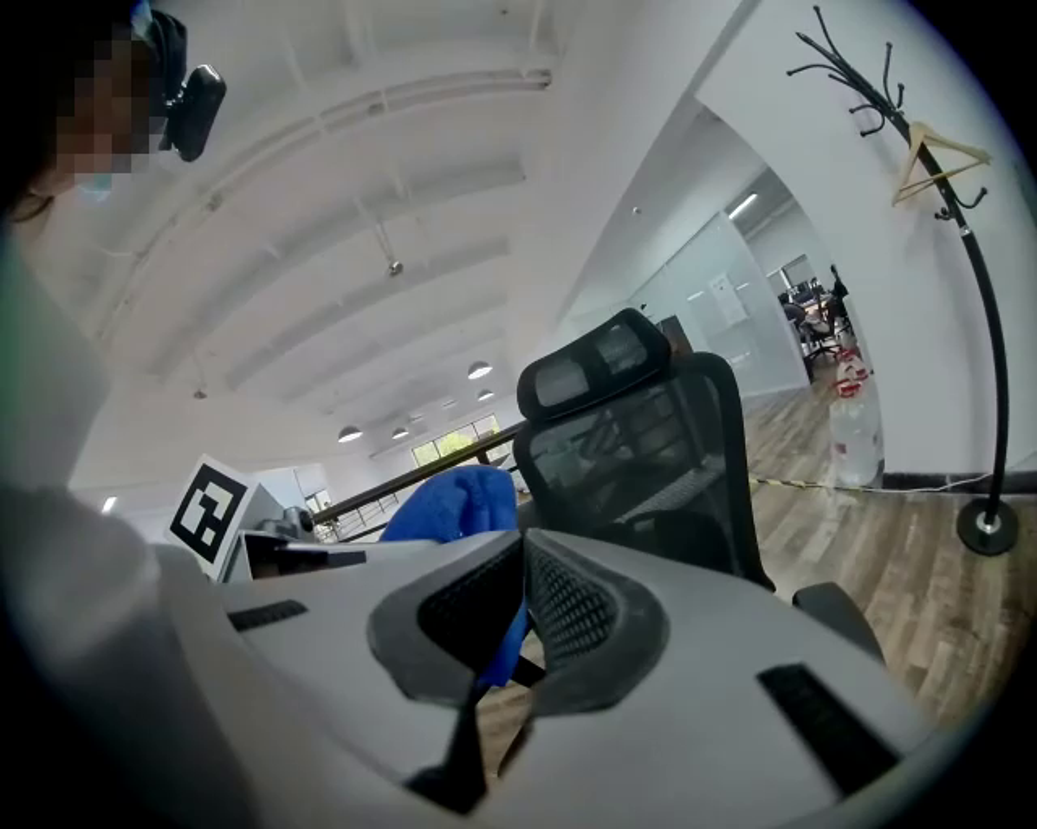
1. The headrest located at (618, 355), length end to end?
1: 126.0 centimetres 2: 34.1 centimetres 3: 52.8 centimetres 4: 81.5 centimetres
2
